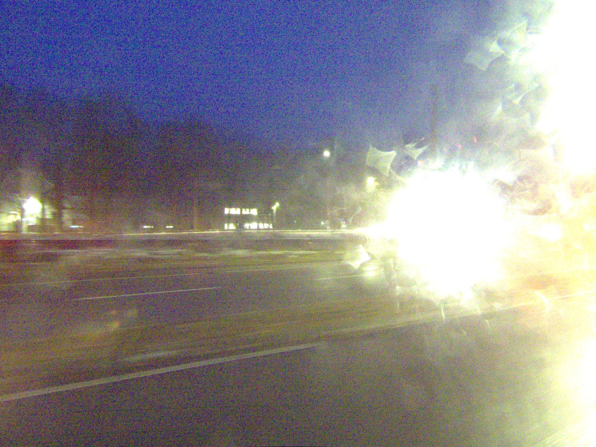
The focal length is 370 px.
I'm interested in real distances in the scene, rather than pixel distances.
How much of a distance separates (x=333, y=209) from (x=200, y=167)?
20.3 meters

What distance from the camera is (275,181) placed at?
55.6 metres

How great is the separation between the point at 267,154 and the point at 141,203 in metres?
27.7

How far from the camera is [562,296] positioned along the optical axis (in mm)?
8126

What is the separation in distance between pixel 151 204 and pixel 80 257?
1443 inches

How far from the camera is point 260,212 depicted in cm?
5807

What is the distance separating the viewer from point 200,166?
1820 inches

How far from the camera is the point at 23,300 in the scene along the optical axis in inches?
437

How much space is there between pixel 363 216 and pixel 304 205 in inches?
1161

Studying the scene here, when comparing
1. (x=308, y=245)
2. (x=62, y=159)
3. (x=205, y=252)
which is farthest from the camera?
(x=62, y=159)

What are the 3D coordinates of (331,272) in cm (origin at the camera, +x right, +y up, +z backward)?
(109, -150, -1184)

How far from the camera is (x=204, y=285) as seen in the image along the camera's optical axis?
9068mm

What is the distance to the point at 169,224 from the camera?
47432mm

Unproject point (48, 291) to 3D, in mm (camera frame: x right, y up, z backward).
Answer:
(-7037, -1842, -10258)

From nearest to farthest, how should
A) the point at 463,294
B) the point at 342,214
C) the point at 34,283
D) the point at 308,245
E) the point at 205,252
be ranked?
the point at 463,294 < the point at 34,283 < the point at 205,252 < the point at 308,245 < the point at 342,214

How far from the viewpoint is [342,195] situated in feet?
113

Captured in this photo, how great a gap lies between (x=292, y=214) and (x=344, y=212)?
27.5 m

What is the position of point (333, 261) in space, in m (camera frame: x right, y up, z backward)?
(1.47, -1.53, -15.36)

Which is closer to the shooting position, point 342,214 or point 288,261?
point 288,261

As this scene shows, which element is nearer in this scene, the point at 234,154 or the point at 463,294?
the point at 463,294

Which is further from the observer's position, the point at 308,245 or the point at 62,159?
the point at 62,159

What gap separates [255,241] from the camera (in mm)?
17377

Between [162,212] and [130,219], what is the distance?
17.3ft
